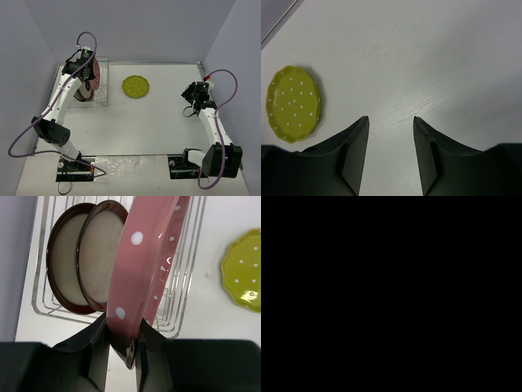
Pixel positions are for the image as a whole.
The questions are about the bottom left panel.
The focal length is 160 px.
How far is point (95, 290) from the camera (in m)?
0.292
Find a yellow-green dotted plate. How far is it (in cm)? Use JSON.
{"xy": [244, 275], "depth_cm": 37.5}
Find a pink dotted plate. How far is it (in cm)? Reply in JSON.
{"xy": [138, 265], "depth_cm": 8.8}
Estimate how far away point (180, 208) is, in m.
0.189
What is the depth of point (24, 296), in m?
0.452
